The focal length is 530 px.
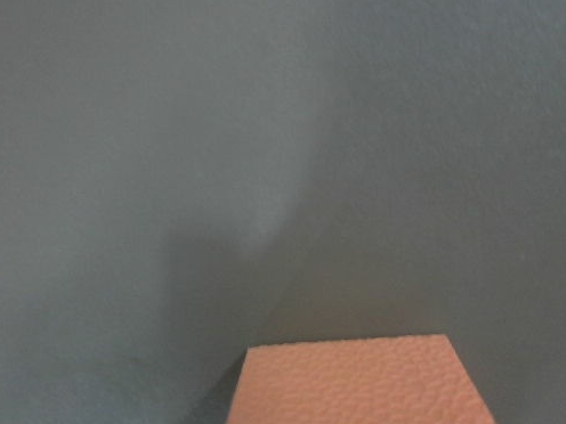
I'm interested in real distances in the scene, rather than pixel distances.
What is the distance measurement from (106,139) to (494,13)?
0.380ft

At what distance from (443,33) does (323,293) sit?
0.272 ft

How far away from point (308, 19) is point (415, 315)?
3.63 inches

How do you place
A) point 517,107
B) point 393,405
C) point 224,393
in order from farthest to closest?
1. point 224,393
2. point 517,107
3. point 393,405

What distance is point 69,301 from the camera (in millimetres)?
165

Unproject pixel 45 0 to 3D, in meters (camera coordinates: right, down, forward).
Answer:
(-0.067, -0.059, 0.150)

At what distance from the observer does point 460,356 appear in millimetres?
160

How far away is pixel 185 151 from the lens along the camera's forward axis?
0.154 meters

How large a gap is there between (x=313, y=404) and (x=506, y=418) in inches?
2.85

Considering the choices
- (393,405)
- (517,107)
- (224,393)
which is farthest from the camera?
(224,393)

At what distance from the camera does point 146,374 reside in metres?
0.168

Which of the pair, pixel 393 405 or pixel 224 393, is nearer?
pixel 393 405

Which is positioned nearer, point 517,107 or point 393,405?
point 393,405

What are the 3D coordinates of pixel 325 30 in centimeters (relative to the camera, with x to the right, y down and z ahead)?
(1.2, -5.1, 14.5)

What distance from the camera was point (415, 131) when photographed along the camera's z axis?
0.149m

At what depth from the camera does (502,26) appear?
0.465 ft

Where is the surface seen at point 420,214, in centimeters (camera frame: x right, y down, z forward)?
(4.0, 0.1, 15.3)

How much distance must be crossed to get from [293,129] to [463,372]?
8.0 centimetres

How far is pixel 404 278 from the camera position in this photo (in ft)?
0.514

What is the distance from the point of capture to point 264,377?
14.6cm

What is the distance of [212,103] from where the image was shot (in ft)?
0.496

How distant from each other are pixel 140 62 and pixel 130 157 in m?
0.028

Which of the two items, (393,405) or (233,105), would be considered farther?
(233,105)
